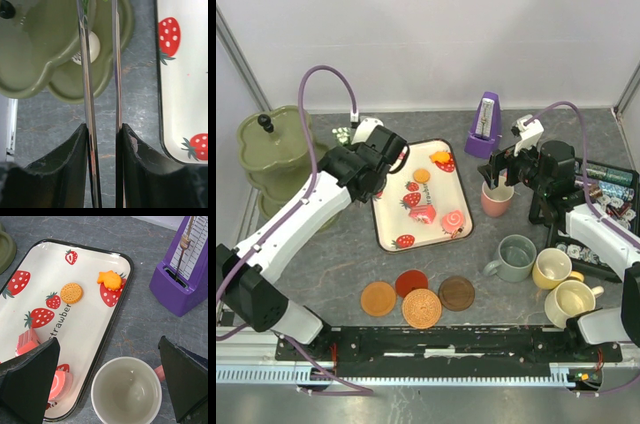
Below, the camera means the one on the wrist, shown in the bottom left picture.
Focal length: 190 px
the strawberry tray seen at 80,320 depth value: 0.372 m.
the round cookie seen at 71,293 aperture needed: 0.050 m.
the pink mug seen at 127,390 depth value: 0.278 m.
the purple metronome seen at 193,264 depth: 0.275 m.
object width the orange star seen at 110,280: 0.036 m.
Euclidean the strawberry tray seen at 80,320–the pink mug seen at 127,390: 0.163 m.
